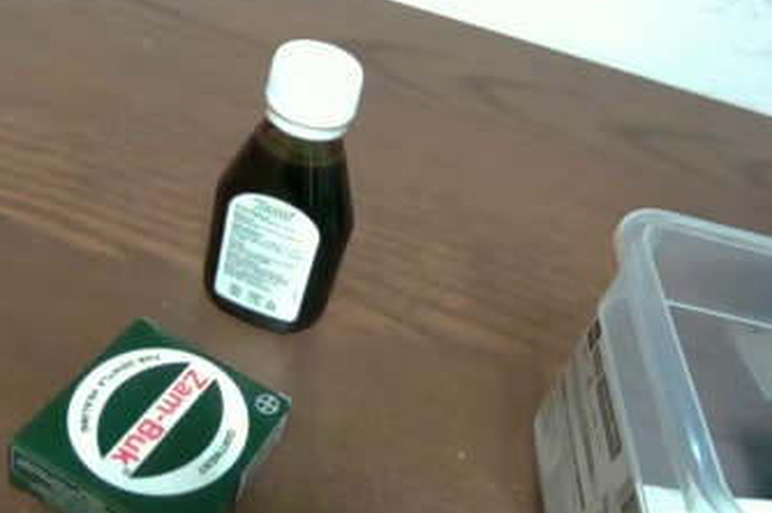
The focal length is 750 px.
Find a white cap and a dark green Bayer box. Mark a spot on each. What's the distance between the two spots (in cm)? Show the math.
White cap: at (315, 79), depth ≈ 24.1 cm
Dark green Bayer box: at (139, 454), depth ≈ 22.9 cm
Gap in the image plane ≈ 12.9 cm
Depth gap = 24.1 − 22.9 = 1.2 cm
Total distance = √(gap in the image plane² + depth gap²) = √(12.9² + 1.2²) = 13.0 cm
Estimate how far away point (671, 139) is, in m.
0.521
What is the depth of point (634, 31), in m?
0.565
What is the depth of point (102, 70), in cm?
41.3
